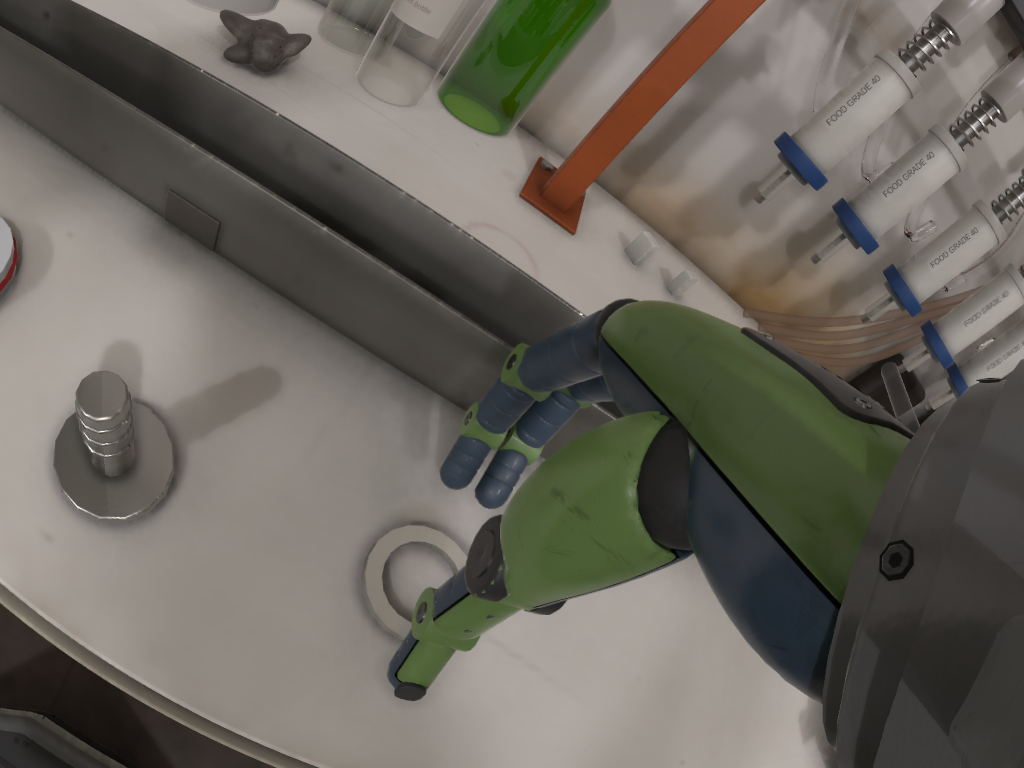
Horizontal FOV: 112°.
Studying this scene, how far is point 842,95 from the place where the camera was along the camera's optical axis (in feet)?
0.979

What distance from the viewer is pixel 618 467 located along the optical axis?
0.269 feet

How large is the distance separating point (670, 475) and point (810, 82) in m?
0.536

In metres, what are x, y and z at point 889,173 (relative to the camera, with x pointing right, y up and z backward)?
(0.312, 0.174, -0.328)

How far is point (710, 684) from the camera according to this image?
25.8 centimetres

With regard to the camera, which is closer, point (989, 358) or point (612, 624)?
point (612, 624)

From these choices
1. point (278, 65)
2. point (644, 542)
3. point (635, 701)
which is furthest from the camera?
point (278, 65)

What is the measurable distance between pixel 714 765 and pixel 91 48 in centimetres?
56.8

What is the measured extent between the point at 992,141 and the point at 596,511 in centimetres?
66.7

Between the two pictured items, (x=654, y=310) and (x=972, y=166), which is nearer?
(x=654, y=310)

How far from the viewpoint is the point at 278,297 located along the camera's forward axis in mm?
236

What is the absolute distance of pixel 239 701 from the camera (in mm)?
138

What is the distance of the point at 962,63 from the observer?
1.069 ft

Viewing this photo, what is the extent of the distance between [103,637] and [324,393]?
140 mm

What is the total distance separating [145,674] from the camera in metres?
0.124

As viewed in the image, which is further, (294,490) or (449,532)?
(449,532)

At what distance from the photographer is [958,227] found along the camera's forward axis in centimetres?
33.3

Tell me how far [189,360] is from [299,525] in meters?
0.085

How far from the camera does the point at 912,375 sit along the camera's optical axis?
22.37 inches

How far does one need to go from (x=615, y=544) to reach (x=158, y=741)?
1055mm

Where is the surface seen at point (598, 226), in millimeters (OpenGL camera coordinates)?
(83, 152, -484)

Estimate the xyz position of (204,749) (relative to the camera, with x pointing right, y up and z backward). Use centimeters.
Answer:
(-56.3, -67.0, -67.4)

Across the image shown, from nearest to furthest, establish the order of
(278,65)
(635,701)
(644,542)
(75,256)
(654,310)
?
(644,542)
(654,310)
(75,256)
(635,701)
(278,65)
